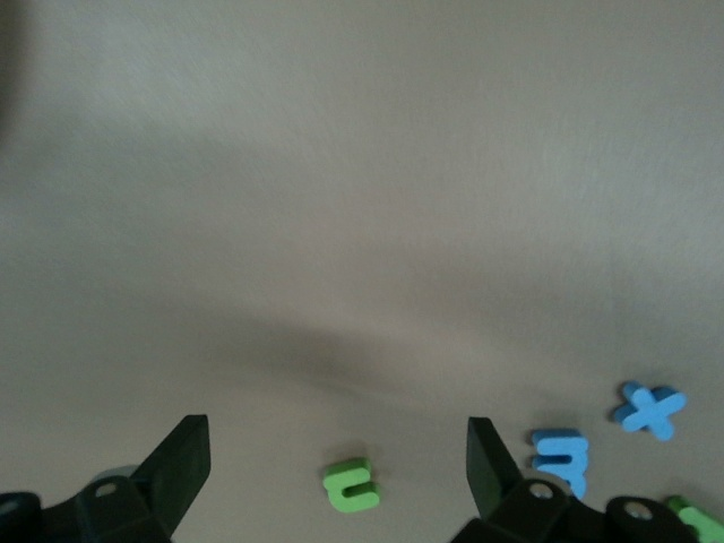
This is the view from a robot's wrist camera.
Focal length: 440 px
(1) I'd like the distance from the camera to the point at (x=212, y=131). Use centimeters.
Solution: about 19 cm
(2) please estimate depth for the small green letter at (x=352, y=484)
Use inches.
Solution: about 8 in
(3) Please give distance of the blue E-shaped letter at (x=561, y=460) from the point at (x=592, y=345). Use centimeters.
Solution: about 6 cm
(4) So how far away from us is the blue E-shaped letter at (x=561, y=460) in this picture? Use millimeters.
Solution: about 210 mm
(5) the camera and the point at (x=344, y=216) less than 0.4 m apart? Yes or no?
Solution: yes
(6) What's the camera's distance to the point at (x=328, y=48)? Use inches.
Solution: about 7 in
